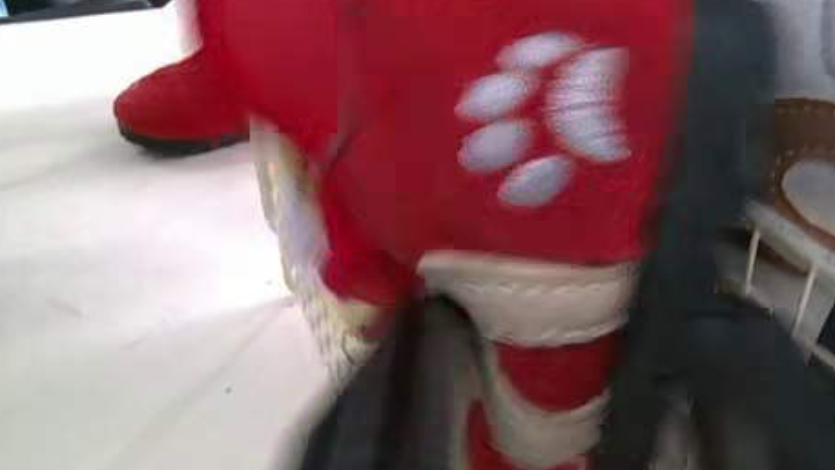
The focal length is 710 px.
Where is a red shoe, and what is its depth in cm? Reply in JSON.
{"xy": [174, 113], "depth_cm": 39.9}
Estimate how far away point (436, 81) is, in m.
0.073
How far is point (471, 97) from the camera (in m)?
0.073
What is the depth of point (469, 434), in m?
0.099
